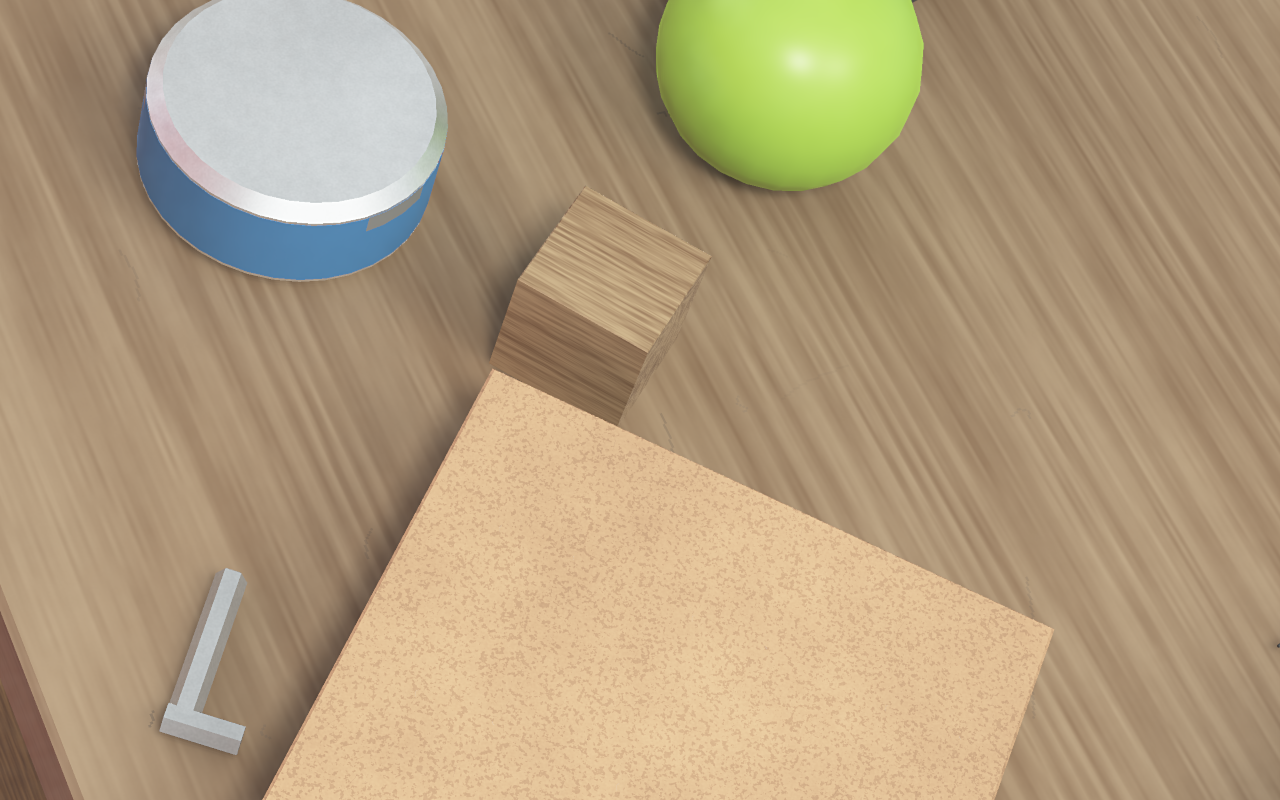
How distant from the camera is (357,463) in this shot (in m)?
0.834

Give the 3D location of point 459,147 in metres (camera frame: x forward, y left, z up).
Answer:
(0.905, 0.053, 0.075)

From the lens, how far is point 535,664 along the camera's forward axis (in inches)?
30.10

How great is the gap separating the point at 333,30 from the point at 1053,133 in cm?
23.8

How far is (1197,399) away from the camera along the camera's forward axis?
918 millimetres

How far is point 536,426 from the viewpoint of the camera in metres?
0.806

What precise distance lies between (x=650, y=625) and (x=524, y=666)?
36mm

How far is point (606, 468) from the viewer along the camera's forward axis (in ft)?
2.636

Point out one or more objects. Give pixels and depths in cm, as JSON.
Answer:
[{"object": "hex key", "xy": [204, 670], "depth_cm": 77.9}]

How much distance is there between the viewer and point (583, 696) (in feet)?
2.502

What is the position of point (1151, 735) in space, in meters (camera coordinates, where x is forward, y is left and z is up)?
(0.846, -0.141, -0.093)

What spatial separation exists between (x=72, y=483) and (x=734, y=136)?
215 millimetres

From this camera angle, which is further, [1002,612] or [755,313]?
[755,313]

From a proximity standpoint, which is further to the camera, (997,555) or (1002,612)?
(997,555)

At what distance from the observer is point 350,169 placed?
0.846m

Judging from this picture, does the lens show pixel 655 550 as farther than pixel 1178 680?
No

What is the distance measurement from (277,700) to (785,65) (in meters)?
0.233

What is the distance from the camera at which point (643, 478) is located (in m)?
0.804
